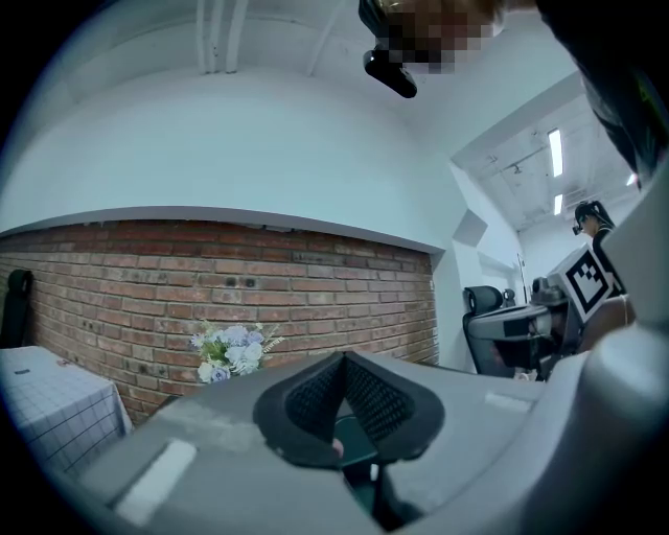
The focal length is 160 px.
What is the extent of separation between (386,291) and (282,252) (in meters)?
0.524

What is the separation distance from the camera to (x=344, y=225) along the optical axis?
595 mm

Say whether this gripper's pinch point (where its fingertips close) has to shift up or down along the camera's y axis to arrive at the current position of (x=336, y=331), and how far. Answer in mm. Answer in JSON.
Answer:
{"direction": "down", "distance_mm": 198}

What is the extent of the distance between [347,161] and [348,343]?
854 mm

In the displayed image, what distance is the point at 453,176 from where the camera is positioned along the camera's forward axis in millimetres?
784

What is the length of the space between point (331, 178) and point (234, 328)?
0.658m

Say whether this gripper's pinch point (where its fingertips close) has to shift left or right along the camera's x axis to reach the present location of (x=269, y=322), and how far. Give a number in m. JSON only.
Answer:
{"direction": "left", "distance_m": 0.259}

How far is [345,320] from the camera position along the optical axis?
0.653m

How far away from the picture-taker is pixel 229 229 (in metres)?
0.537

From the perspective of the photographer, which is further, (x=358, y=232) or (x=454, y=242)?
(x=454, y=242)

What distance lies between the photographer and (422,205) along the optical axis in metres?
0.873

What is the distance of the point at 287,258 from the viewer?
61.3cm

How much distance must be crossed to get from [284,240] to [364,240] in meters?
0.389

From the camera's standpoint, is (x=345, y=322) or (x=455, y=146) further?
(x=455, y=146)

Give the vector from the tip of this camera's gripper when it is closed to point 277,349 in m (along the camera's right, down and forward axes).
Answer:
(-0.229, 0.235, 0.413)

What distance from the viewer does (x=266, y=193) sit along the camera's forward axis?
0.489 metres

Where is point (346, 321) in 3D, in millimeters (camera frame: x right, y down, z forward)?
(37, 216, 654)

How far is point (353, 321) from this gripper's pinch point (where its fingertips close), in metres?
0.585

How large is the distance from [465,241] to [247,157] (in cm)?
131.3

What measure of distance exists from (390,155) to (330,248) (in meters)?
0.786

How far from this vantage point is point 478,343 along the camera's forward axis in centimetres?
55.9

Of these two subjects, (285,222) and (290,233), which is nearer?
(285,222)

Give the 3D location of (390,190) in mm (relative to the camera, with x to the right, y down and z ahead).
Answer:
(281, -431, 767)

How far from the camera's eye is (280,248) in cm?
60.9

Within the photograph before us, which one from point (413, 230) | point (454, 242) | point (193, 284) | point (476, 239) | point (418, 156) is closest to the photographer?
point (193, 284)

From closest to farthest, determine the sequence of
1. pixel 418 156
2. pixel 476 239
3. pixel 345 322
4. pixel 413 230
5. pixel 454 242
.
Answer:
pixel 345 322 → pixel 413 230 → pixel 454 242 → pixel 476 239 → pixel 418 156

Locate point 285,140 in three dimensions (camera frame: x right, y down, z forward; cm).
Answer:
(-23.5, -59.0, 57.2)
